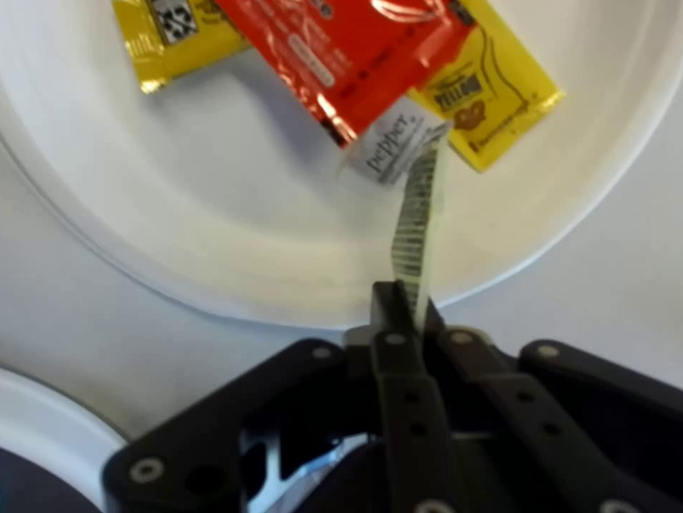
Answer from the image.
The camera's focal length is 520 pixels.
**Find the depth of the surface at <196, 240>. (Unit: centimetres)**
18.7 cm.

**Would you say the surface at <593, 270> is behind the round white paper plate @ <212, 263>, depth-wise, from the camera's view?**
Yes.

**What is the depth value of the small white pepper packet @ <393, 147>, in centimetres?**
18.5 cm.

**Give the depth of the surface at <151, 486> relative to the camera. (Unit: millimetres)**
80 mm.

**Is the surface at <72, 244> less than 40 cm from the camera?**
Yes.

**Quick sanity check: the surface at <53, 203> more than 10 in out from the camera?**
No.

